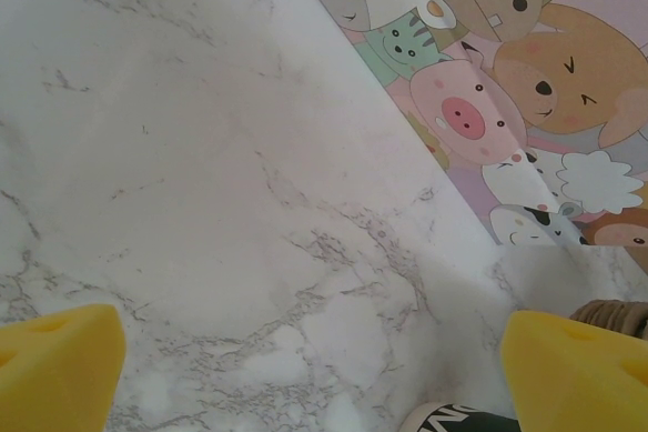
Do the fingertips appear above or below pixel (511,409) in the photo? above
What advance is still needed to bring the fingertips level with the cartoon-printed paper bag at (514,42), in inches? 5 inches
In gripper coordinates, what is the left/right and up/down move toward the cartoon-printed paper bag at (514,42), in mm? 84 millimeters to the right / 41 millimeters up
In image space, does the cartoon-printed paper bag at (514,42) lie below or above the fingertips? above
